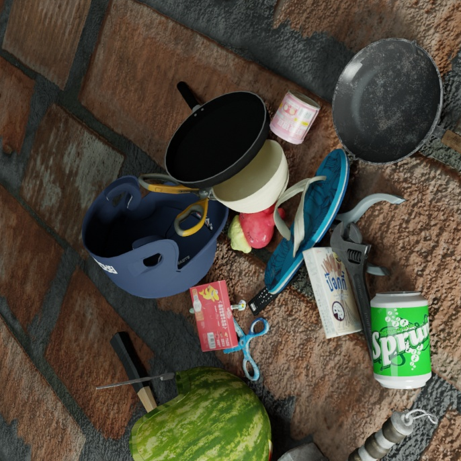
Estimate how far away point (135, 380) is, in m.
1.266
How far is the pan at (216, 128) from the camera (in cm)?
121.9
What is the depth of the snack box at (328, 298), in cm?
103.2
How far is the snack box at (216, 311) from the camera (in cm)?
122.8
